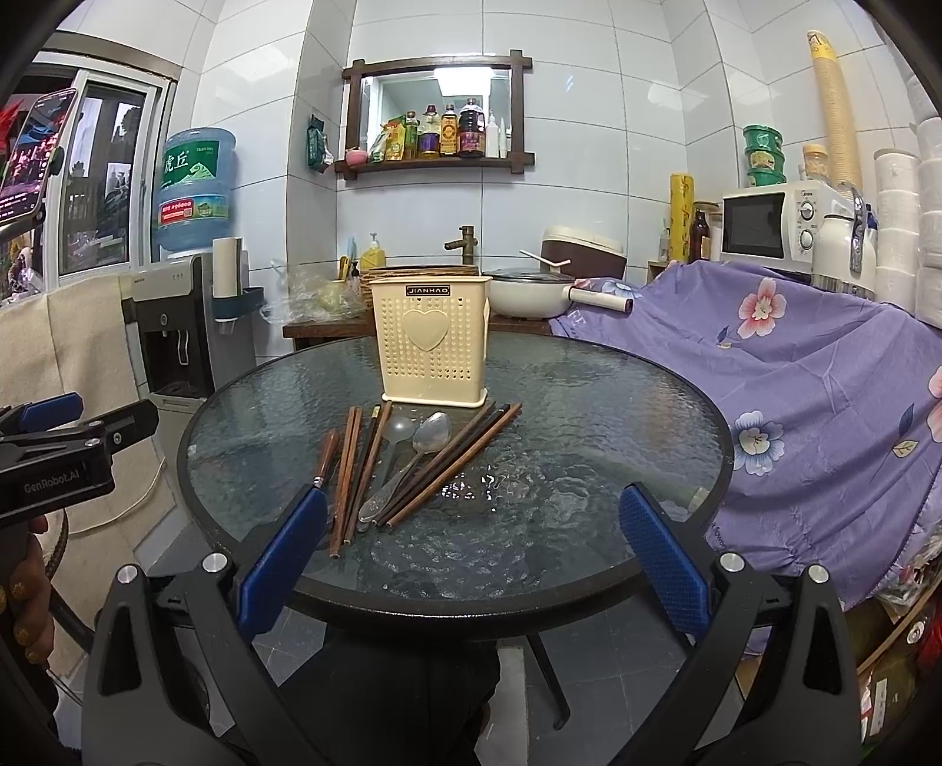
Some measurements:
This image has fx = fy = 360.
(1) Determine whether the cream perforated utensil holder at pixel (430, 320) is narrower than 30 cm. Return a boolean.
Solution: True
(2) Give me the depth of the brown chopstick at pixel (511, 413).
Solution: 42.4 cm
